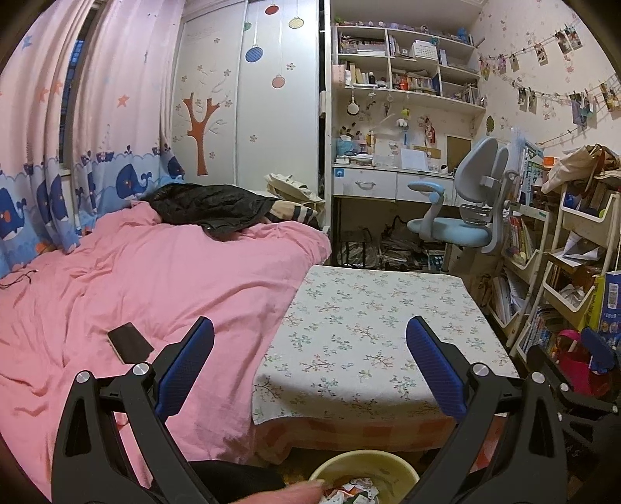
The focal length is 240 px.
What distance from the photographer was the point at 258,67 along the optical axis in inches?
50.44

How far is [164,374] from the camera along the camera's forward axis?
6.6 centimetres

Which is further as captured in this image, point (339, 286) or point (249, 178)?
point (249, 178)

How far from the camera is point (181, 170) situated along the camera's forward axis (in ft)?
4.915

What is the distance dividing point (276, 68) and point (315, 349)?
168.2cm

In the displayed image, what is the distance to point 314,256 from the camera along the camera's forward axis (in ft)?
2.902

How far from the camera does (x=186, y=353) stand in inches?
3.21

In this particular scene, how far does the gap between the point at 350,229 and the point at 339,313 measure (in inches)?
62.16

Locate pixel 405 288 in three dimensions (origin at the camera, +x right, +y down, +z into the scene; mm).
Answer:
(281, 107, 657)

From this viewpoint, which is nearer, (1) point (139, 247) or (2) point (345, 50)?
(1) point (139, 247)

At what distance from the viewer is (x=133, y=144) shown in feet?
3.620

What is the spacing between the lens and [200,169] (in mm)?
1570

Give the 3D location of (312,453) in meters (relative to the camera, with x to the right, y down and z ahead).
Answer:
(0.008, 0.520, 0.453)

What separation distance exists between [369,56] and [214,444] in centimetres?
215.8

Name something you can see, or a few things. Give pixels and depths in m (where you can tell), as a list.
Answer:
- floral cloth (372, 330): 0.483 m
- dark phone (129, 342): 0.356 m
- pale yellow bin (365, 461)
- bed (128, 267): 0.634 m

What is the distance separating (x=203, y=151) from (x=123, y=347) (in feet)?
5.138

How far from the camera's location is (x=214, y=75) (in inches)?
51.91

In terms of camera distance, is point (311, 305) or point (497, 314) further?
point (497, 314)
